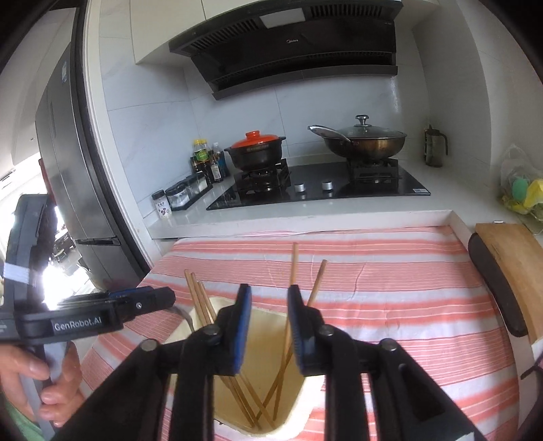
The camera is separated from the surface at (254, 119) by 95.8cm.
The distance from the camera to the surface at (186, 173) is 96.7cm.
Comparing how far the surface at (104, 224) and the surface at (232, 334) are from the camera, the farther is the surface at (104, 224).
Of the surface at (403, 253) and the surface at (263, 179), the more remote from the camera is the surface at (263, 179).
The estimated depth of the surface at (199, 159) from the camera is 97.8cm.
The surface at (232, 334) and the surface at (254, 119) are 108.3cm apart.
